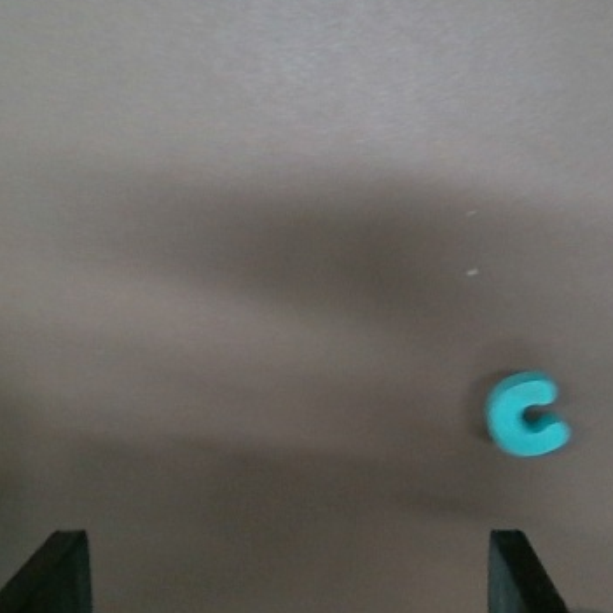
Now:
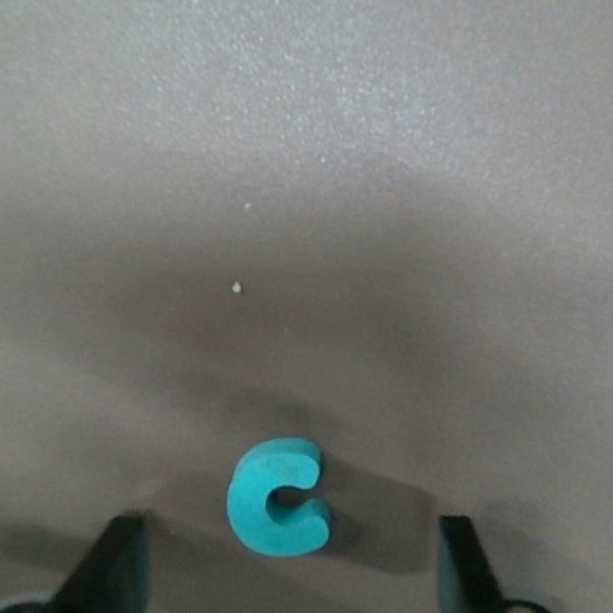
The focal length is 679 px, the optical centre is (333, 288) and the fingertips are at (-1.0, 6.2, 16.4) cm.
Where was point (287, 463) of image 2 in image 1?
[529, 389]
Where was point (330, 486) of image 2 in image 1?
[561, 401]
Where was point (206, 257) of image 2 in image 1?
[444, 252]
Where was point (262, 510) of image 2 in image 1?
[517, 424]
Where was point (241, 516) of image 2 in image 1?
[502, 429]
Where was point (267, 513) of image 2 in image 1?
[521, 426]
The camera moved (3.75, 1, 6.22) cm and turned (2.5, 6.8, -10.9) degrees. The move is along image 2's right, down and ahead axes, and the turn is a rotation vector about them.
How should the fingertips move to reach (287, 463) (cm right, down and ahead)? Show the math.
Match in image 1: (529, 389)
Lens distortion: small
Corrected for the turn = (529, 389) rotated by (-2.5, -6.8, 10.9) degrees = (421, 444)
Parallax in x = 421 - 287 = 134 px
Pixels from centre = 421 - 333 = 88 px
Depth = (focal length * move right - pixels from centre * move ahead) / parallax = (679 * 3.75 - 88 * 6.22) / 134 = (2546.25 - 547.36) / 134 = 1998.89 / 134 = 14.9 cm
Right of the camera = (x - centre x) * depth / focal length = (287 - 333) * 14.9 / 679 = -1.0 cm
Down from the camera = (y - centre y) * depth / focal length = (463 - 288) * 14.9 / 679 = 3.8 cm
Offset = (right, down, depth) - fingertips = (-1.0, 3.8, 14.9) - (-1.0, 6.2, 16.4) = (0.0, -2.4, -1.5) cm
Would the fingertips close on that exact spot? no
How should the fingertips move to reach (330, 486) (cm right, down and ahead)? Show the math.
Match in image 1: (561, 401)
Lens distortion: small
Corrected for the turn = (561, 401) rotated by (-2.5, -6.8, 10.9) degrees = (449, 461)
Parallax in x = 449 - 330 = 119 px
Pixels from centre = 449 - 333 = 116 px
Depth = (focal length * move right - pixels from centre * move ahead) / parallax = (679 * 3.75 - 116 * 6.22) / 119 = (2546.25 - 721.52) / 119 = 1824.73 / 119 = 15.3 cm
Right of the camera = (x - centre x) * depth / focal length = (330 - 333) * 15.3 / 679 = -0.1 cm
Down from the camera = (y - centre y) * depth / focal length = (486 - 288) * 15.3 / 679 = 4.5 cm
Offset = (right, down, depth) - fingertips = (-0.1, 4.5, 15.3) - (-1.0, 6.2, 16.4) = (0.9, -1.7, -1.1) cm
Would the fingertips close on that exact spot? maybe
